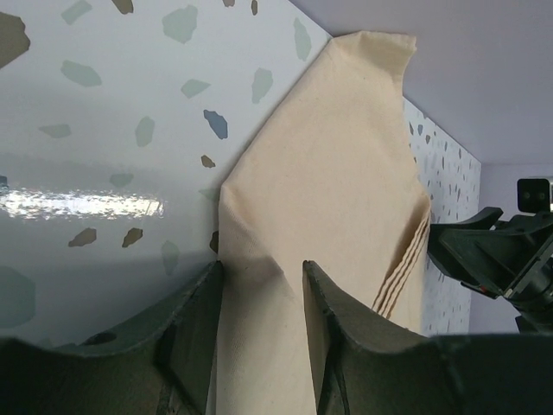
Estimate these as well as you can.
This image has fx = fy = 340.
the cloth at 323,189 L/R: Right
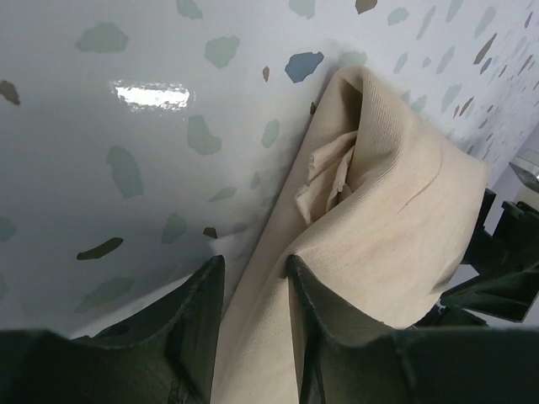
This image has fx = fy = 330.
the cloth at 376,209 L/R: Right
